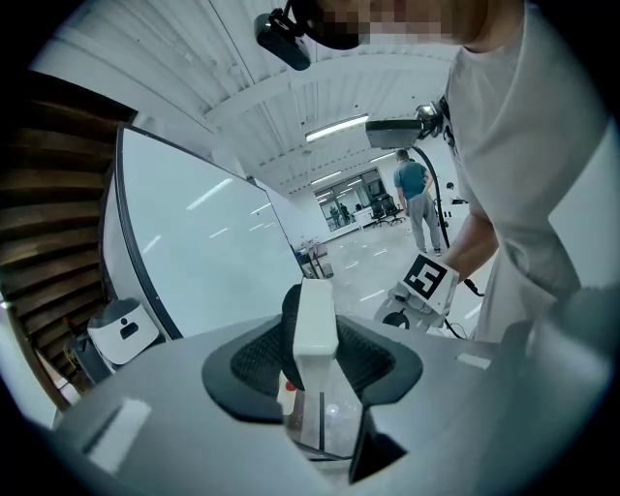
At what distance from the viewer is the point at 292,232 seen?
4864mm

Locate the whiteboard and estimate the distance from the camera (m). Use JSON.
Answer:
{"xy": [203, 242], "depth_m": 0.387}

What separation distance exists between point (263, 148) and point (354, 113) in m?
1.844

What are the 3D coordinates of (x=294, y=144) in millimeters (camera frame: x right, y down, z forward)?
(-295, -2078, 2641)

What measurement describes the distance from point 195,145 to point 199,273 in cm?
181.6

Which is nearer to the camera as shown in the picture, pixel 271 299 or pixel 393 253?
pixel 271 299

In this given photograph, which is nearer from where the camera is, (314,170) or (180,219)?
(180,219)

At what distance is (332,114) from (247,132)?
4.880 feet

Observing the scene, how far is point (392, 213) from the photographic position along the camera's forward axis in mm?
4787

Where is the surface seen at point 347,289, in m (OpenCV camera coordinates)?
(0.663, 0.742, 2.387)

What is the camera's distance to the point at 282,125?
75.45 inches

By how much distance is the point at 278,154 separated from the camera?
2.791 metres

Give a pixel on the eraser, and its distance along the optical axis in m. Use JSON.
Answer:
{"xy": [315, 313], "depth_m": 0.082}

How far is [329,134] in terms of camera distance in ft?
9.006

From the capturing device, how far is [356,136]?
10.026ft

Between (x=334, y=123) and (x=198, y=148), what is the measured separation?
2.046 metres

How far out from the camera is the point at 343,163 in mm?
4406

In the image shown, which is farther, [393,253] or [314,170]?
[314,170]

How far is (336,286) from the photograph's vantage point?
2.643 metres
